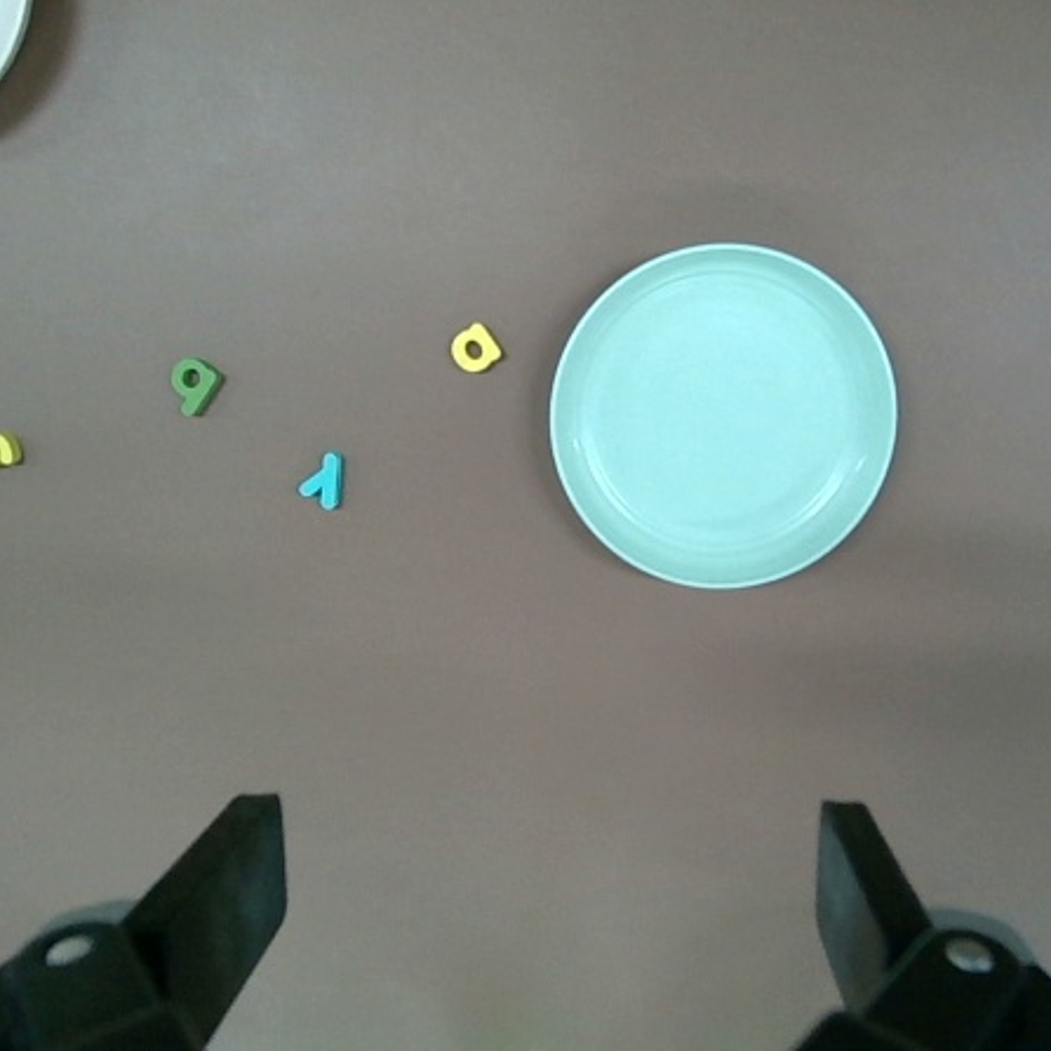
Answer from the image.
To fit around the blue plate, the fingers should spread 0.199 metres.
